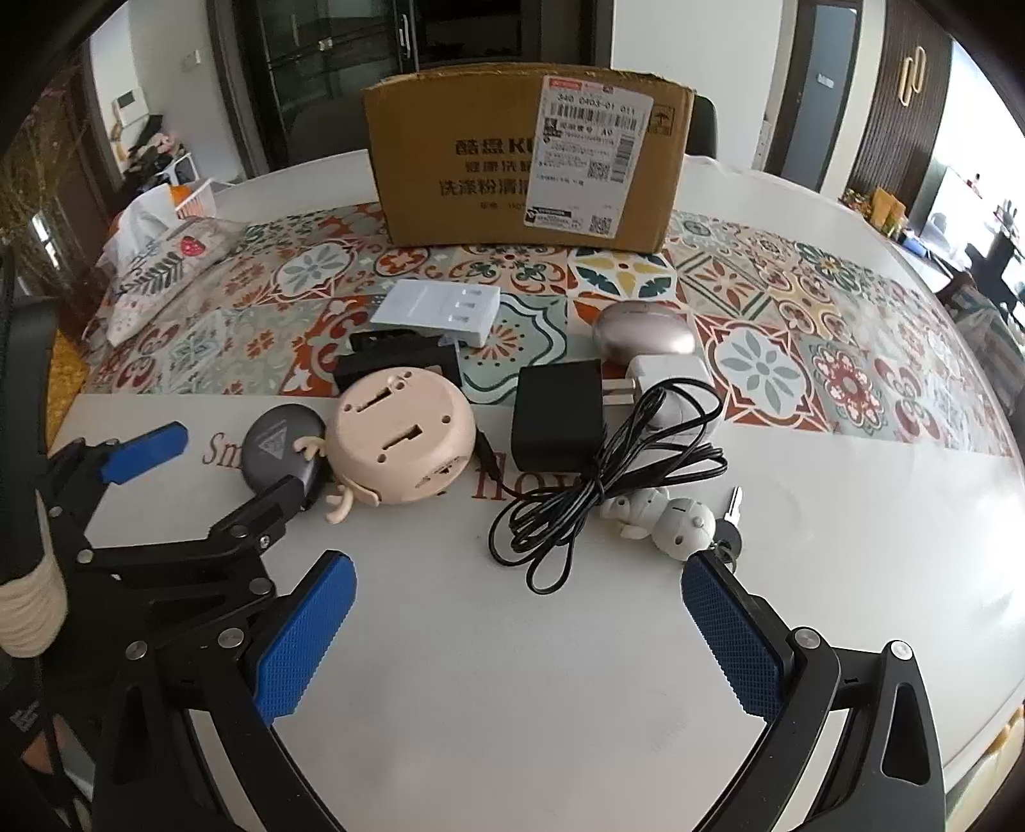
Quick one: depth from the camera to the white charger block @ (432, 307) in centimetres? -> 23.7
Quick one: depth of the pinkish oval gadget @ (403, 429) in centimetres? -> 16.6
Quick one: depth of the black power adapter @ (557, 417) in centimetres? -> 17.3
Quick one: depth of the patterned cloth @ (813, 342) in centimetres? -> 24.8
